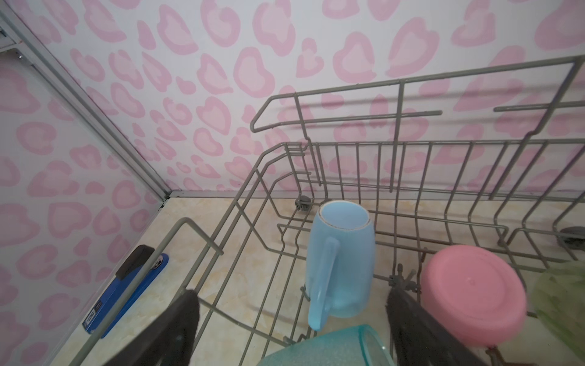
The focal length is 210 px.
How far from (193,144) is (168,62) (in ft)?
0.550

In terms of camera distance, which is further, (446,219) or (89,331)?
(89,331)

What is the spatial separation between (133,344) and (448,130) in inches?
16.53

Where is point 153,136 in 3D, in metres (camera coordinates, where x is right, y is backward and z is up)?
(-0.330, -0.488, 0.107)

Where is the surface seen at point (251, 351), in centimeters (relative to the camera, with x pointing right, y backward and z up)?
(-5.7, -29.3, -22.4)

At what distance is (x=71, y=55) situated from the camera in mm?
383

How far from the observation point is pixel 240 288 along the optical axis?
0.359m

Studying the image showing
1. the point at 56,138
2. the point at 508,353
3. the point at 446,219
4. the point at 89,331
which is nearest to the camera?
the point at 508,353

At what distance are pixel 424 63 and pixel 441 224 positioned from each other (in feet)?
0.722

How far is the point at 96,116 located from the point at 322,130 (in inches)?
19.84

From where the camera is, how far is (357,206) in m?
0.237

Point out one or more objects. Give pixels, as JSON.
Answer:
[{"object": "grey wire dish rack", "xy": [402, 83]}]

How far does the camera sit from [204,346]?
12.31 inches

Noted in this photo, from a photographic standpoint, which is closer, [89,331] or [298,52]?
[298,52]

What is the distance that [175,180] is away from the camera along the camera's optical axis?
1.945 feet

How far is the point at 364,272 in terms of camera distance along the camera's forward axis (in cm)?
21.3

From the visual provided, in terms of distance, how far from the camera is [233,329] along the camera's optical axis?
12.49 inches

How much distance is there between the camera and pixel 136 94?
415mm
